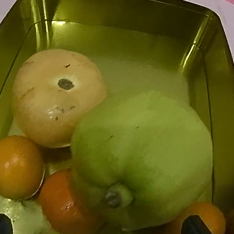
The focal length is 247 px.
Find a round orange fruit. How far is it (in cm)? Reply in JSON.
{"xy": [15, 167], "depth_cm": 13.5}
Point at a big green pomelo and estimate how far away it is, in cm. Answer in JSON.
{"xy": [143, 159], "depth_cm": 8.7}
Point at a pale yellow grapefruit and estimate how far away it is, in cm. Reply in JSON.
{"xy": [59, 97], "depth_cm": 13.5}
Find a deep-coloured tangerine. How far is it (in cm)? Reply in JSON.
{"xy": [65, 205], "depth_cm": 12.7}
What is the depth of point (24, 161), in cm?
13.8
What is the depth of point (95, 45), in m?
0.213
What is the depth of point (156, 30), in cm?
21.7
